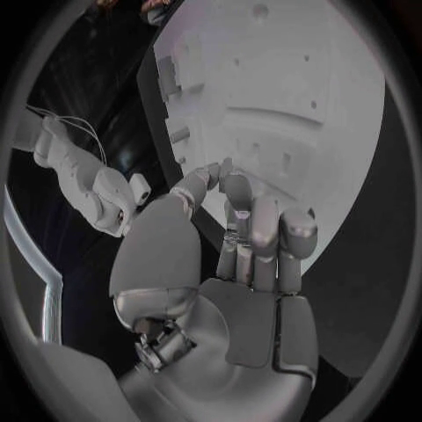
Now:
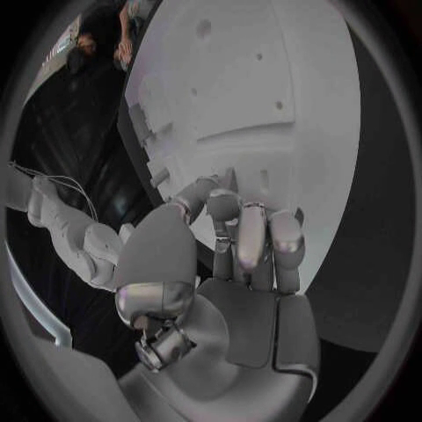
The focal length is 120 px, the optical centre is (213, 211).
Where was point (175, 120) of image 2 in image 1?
[208, 83]
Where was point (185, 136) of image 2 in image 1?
[214, 101]
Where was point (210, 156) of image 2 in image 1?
[238, 127]
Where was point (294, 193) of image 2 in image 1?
[308, 186]
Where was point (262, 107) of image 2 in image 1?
[298, 100]
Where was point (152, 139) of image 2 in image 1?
[177, 96]
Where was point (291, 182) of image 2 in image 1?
[309, 174]
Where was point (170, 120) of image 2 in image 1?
[202, 82]
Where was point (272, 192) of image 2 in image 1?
[289, 178]
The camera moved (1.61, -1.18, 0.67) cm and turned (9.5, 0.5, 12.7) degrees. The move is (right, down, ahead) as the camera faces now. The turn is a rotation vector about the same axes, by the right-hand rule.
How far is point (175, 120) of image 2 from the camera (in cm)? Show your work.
Same point in image 1: (208, 83)
Lens distortion: too large to triangulate
Estimated depth ≈ 14.7 cm
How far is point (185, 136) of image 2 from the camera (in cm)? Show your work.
Same point in image 1: (214, 101)
Lens distortion: too large to triangulate
Estimated depth ≈ 15.3 cm
